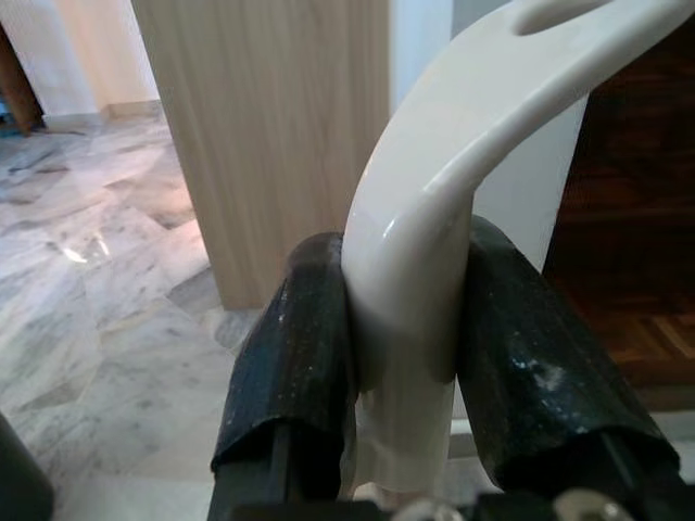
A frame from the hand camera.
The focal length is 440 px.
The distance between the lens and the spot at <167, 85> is 85 cm.
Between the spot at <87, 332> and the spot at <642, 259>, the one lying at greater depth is the spot at <87, 332>.
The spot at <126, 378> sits 102 cm from the camera.
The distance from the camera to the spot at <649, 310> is 82 cm.
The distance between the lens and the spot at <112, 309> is 122 cm.
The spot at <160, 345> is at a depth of 110 cm.
